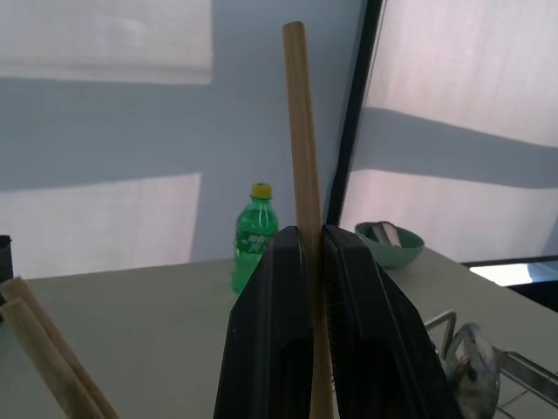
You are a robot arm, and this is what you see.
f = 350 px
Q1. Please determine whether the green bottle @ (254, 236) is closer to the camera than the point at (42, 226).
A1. Yes

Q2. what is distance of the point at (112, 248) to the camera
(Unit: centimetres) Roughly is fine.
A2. 76 centimetres

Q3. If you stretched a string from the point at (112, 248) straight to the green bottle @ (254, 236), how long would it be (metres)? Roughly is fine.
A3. 0.42 metres

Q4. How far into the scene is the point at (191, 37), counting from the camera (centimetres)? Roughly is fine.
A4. 70 centimetres

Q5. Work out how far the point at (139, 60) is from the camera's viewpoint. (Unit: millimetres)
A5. 667 millimetres

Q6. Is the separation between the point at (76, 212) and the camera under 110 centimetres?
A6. Yes

